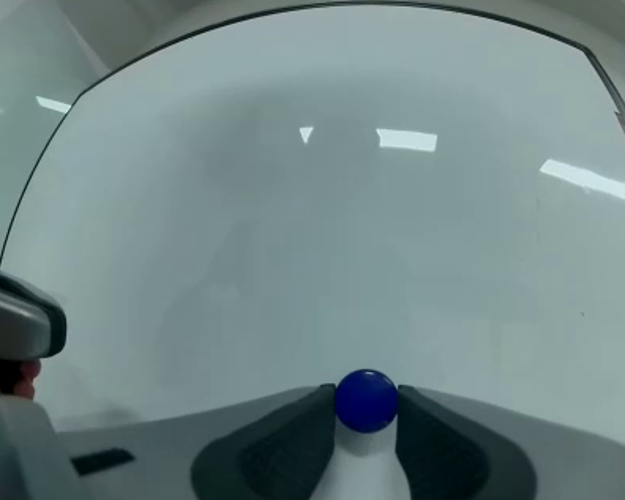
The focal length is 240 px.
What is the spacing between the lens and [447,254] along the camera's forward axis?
12.2 centimetres

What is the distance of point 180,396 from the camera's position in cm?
13.9

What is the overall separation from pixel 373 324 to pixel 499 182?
126mm

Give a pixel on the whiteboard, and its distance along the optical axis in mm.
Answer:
(363, 180), 152 mm

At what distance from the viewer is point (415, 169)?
14.5 centimetres

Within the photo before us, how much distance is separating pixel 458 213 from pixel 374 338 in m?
0.09

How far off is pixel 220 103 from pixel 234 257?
0.18m

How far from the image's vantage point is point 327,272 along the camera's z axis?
139 millimetres

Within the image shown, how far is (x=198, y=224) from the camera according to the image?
17.9cm

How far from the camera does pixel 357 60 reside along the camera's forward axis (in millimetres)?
201

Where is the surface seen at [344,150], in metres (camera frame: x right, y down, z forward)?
(0.021, -0.072, 0.165)

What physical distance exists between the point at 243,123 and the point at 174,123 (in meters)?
0.10

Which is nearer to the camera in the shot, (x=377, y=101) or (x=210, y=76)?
(x=377, y=101)

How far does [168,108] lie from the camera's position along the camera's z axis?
26.3cm

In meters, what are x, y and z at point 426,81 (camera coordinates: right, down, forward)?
(0.093, -0.152, 0.171)

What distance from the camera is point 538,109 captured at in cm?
13.5

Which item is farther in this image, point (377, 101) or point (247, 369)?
point (377, 101)

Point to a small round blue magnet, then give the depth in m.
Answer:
(366,402), 0.098 m

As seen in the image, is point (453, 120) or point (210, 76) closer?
point (453, 120)
